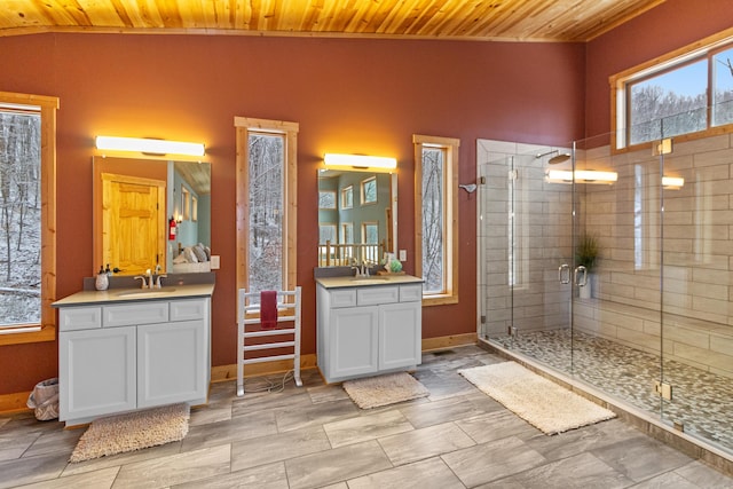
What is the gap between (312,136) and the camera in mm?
3389

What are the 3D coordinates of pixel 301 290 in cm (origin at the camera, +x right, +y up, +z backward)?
(-60, -42, -331)

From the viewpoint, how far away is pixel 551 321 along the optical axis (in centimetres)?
432

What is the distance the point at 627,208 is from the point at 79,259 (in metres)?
5.22

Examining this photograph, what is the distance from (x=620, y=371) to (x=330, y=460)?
8.82 ft

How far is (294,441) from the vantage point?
2.23 meters

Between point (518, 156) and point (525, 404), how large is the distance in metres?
2.80

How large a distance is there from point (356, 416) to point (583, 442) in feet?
4.74

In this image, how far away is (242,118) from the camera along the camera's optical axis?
3154mm

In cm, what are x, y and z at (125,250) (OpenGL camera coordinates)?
(-194, -5, -288)

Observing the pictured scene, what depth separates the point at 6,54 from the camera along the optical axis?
2.61 metres

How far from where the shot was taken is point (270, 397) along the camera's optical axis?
2.82m

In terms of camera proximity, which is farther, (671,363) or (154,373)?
(671,363)

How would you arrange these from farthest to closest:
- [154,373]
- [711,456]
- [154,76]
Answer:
[154,76]
[154,373]
[711,456]

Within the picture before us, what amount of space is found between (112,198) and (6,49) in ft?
4.08

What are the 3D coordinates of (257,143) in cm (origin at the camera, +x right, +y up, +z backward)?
(-101, 93, -330)

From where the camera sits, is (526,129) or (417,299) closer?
(417,299)

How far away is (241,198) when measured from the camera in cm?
316

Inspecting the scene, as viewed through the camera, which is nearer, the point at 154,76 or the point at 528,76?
the point at 154,76

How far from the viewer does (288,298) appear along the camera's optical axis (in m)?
3.38

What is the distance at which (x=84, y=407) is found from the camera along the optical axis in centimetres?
235

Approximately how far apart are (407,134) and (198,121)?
1.98 m

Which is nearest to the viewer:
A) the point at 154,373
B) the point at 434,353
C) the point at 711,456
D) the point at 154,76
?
the point at 711,456
